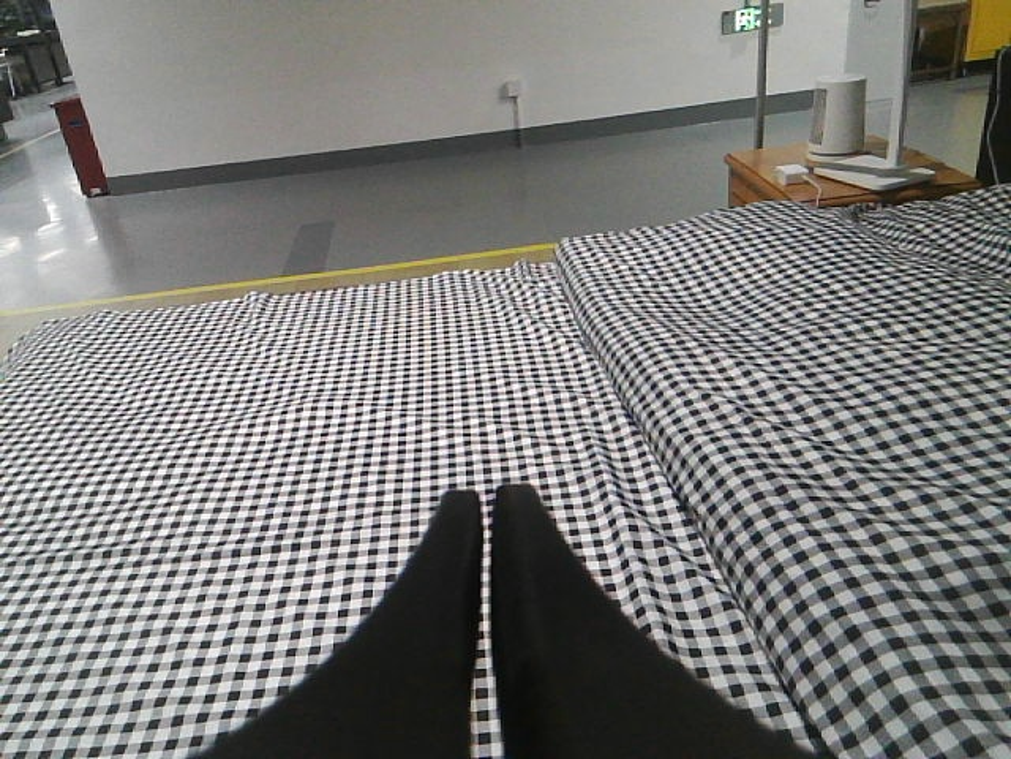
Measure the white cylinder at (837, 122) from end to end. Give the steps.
Actual size ≈ 17.6 cm
Opposite edges: (836, 154), (839, 75)
Size in the image = √((839 − 836)² + (154 − 75)²) = 79 px
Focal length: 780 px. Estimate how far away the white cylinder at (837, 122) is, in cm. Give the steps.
Distance from the camera = focal length × actual size / size in the image = 780 × 17.6 / 79 = 173.8 cm
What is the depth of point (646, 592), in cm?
69.1
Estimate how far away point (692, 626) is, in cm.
66.3
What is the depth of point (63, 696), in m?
0.669
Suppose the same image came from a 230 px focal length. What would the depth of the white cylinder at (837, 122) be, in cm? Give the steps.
Distance from the camera = focal length × actual size / size in the image = 230 × 17.6 / 79 = 51.2 cm
